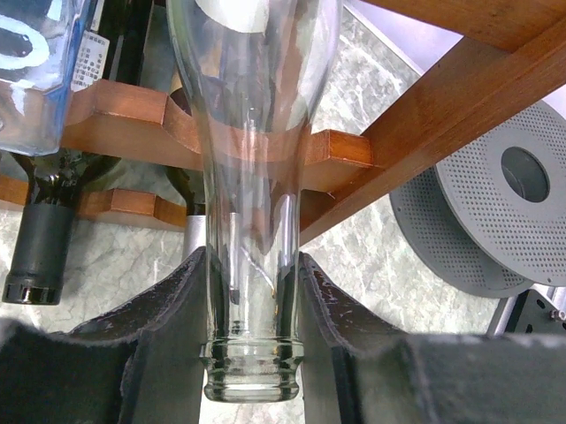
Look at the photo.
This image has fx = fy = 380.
What is the true 3D distance from the surface at (311, 352) to the surface at (257, 95)? -> ~8.1 centimetres
Check whether the surface at (258, 94) lies at a greater depth than the surface at (311, 352). -> yes
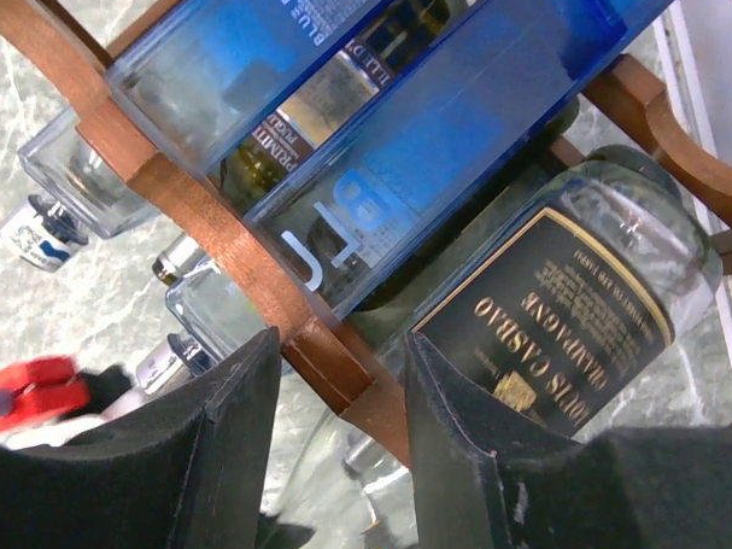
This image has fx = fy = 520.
What is the true 3D distance from the surface at (542, 165) to the surface at (279, 267)? -> ~27.0 centimetres
Check whether the surface at (164, 498) lies at a greater depth than the surface at (279, 267). -> no
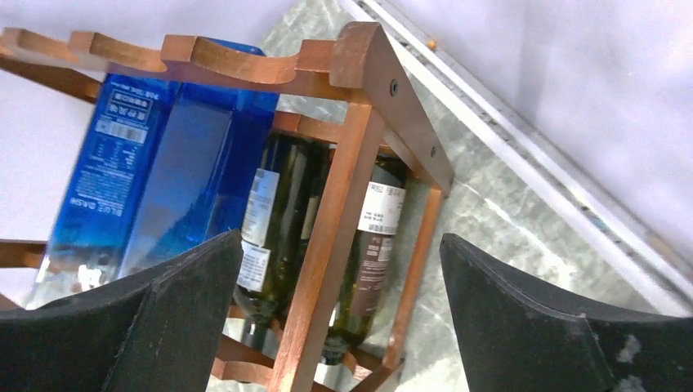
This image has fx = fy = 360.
What is the true 3D distance from the surface at (143, 137) to the surface at (593, 84)? -> ~36.0 centimetres
Check whether the surface at (143, 137) lies at a greater depth than the surface at (593, 84). -> yes
